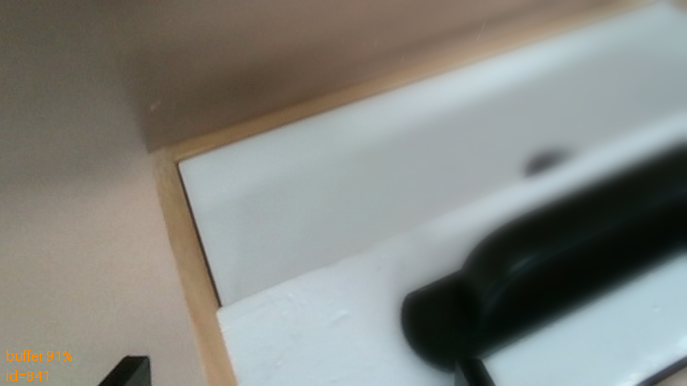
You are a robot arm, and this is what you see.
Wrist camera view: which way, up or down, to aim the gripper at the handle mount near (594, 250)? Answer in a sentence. I'd say up.
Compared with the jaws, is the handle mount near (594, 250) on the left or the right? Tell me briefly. From what I can see, right.
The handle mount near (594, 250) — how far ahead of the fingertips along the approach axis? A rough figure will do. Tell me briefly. About 29mm along the axis.
